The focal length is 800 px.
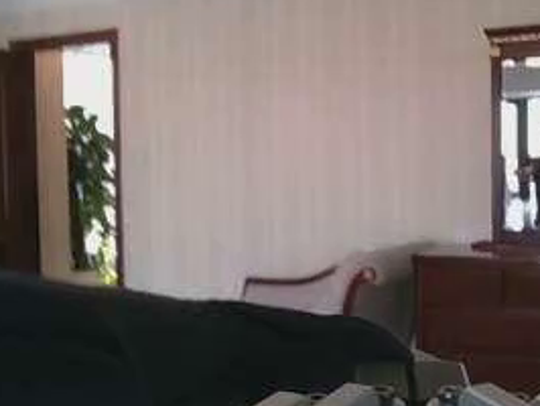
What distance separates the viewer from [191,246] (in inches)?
179.85

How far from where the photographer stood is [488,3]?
356.0 centimetres

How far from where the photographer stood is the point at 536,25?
11.036 feet

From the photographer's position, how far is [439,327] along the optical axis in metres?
3.281

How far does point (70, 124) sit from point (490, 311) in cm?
331.4

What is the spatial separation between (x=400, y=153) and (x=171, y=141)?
1411 mm

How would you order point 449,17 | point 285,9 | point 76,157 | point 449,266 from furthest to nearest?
1. point 76,157
2. point 285,9
3. point 449,17
4. point 449,266

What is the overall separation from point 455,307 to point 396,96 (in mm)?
1135

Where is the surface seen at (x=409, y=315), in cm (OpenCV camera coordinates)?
(63.7, 51.4, 359.6)

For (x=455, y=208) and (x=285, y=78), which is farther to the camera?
(x=285, y=78)

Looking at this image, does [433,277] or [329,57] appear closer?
[433,277]

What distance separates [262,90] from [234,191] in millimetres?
574

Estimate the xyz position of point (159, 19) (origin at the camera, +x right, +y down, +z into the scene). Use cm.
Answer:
(-61.5, -104.3, 459.7)

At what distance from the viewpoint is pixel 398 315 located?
11.466 ft

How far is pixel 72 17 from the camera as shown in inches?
195.33

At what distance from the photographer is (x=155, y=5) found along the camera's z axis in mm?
4609

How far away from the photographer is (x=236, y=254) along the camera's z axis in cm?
441.3

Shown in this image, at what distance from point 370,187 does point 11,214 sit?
255.7 cm

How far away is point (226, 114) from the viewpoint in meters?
4.390

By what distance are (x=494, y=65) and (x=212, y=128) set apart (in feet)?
5.365

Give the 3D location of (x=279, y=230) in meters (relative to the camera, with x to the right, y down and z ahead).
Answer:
(0.057, 0.144, 4.255)

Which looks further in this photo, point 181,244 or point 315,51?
point 181,244

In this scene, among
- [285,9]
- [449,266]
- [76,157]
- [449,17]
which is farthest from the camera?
[76,157]
